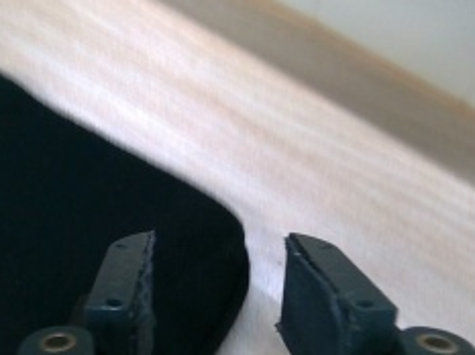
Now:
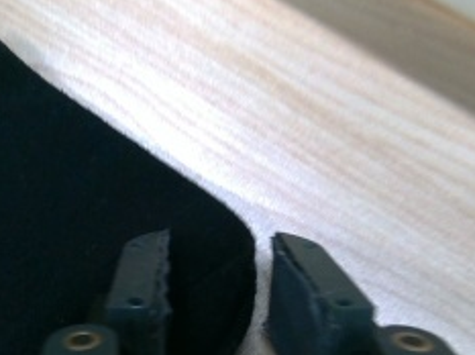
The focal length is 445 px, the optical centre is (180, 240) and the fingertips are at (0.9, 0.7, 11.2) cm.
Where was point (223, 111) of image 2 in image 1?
[184, 130]
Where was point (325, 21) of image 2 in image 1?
[266, 58]
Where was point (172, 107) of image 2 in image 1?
[143, 128]
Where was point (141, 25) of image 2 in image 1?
[114, 60]
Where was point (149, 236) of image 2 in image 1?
[134, 237]
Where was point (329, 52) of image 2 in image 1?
[270, 82]
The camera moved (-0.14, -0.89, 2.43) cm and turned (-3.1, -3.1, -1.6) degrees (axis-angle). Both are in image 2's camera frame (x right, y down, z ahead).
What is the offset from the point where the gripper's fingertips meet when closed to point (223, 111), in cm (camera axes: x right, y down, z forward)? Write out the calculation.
In image 1: (184, 130)
Lens distortion: small
Without the rotation = (184, 130) rotated by (3.1, 3.1, 1.6) degrees = (212, 104)
Parallax in x = 212 − 223 = -11 px
Pixels from centre = 212 − 180 = 32 px
Depth = (focal length × move right − pixels from centre × move ahead) / parallax = (445 × (-0.14) − 32 × 2.43) / (-11) = (-62.3 − 77.76) / (-11) = -140.06 / (-11) = 12.7 cm
Right of the camera = (x − centre x) × depth / focal length = (223 − 180) × 12.7 / 445 = 1.2 cm
Down from the camera = (y − centre y) × depth / focal length = (111 − 240) × 12.7 / 445 = -3.7 cm
From the fingertips = (right, down, depth) − fingertips = (1.2, -3.7, 12.7) − (0.9, 0.7, 11.2) = (0.3, -4.4, 1.5) cm
Between the fingers? no
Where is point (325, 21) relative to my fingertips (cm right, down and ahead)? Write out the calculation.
In image 1: (266, 58)
Lens distortion: small
Without the rotation = (266, 58) rotated by (3.1, 3.1, 1.6) degrees = (299, 30)
Parallax in x = 299 − 325 = -26 px
Pixels from centre = 299 − 180 = 119 px
Depth = (focal length × move right − pixels from centre × move ahead) / parallax = (445 × (-0.14) − 119 × 2.43) / (-26) = (-62.3 − 289.17) / (-26) = -351.47 / (-26) = 13.5 cm
Right of the camera = (x − centre x) × depth / focal length = (325 − 180) × 13.5 / 445 = 4.4 cm
Down from the camera = (y − centre y) × depth / focal length = (21 − 240) × 13.5 / 445 = -6.6 cm
From the fingertips = (right, down, depth) − fingertips = (4.4, -6.6, 13.5) − (0.9, 0.7, 11.2) = (3.5, -7.3, 2.3) cm
Between the fingers? no
